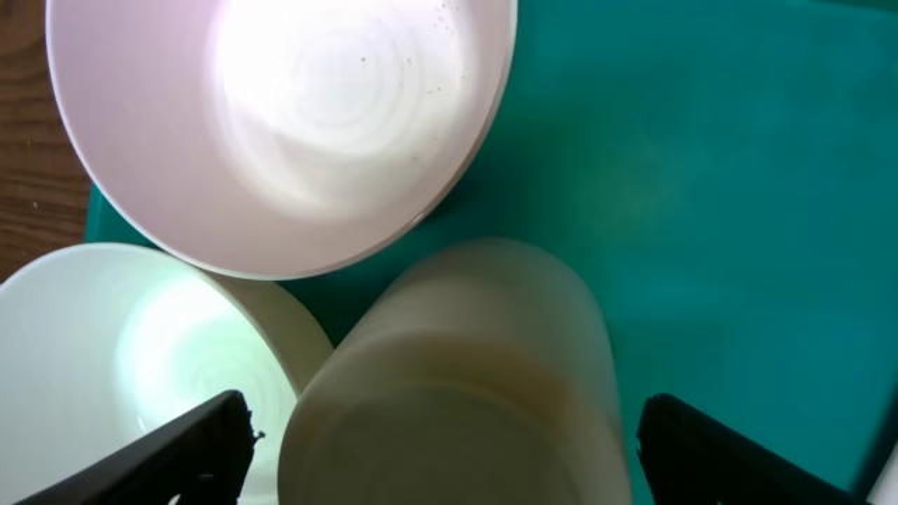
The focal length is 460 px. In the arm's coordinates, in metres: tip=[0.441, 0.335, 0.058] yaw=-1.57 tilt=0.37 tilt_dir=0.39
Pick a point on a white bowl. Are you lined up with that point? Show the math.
White bowl: at (278, 119)
Where the gripper would land: (471, 338)
Gap right in the image ≈ -0.065 m
Gap up in the image ≈ 0.073 m
Image right, in the arm's axes = (cos(yaw), sin(yaw)) = (cos(-1.57), sin(-1.57)) = (0.001, -1.000)
Image up, in the arm's axes = (-sin(yaw), cos(yaw)) = (1.000, 0.001)
Move = gap right × image right + gap up × image up = -0.065 × (0.001, -1.000) + 0.073 × (1.000, 0.001) = (0.073, 0.065) m
Goal = tip + move = (0.441, 0.335) + (0.073, 0.065) = (0.514, 0.400) m
Length of the move = √(0.073² + 0.065²) = 0.098 m
Lined up (within 0.02 m)? 0.098 ≥ 0.02, so no
